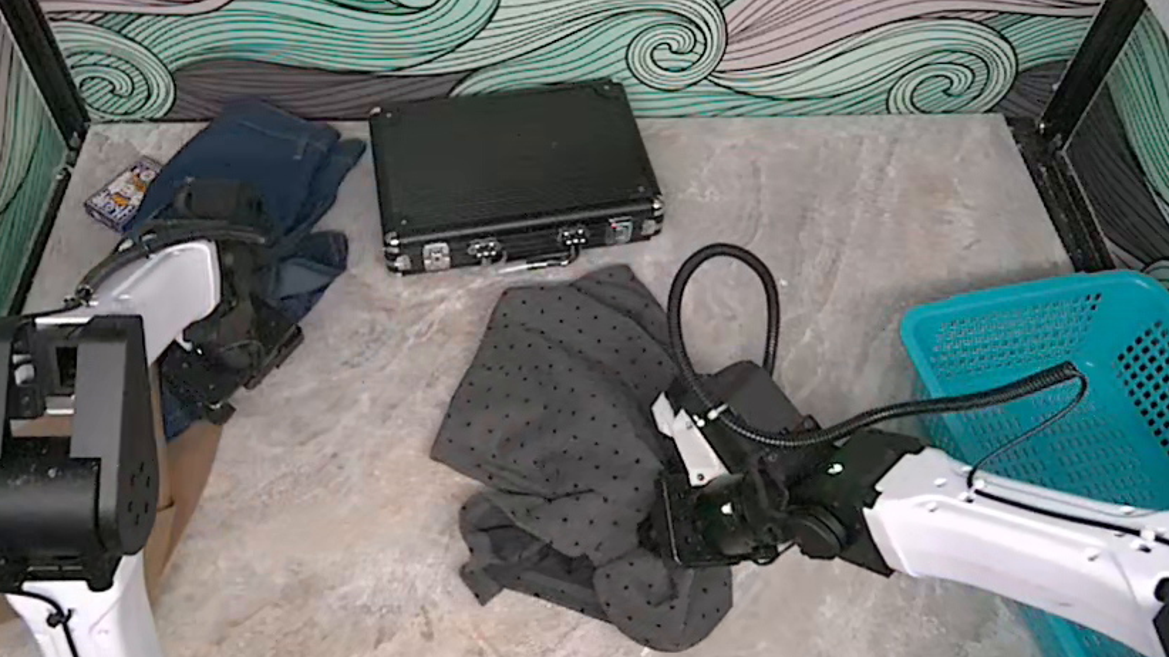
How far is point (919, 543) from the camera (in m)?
0.581
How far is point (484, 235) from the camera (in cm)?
106.3
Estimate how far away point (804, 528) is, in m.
0.640
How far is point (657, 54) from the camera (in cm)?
121.4
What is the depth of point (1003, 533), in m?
0.544
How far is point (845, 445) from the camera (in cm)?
66.8
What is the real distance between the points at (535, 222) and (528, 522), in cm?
32.3
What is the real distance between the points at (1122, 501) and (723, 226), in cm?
63.5
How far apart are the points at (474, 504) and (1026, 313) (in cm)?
54.0
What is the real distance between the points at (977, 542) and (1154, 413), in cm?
52.8
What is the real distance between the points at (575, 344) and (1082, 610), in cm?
52.9
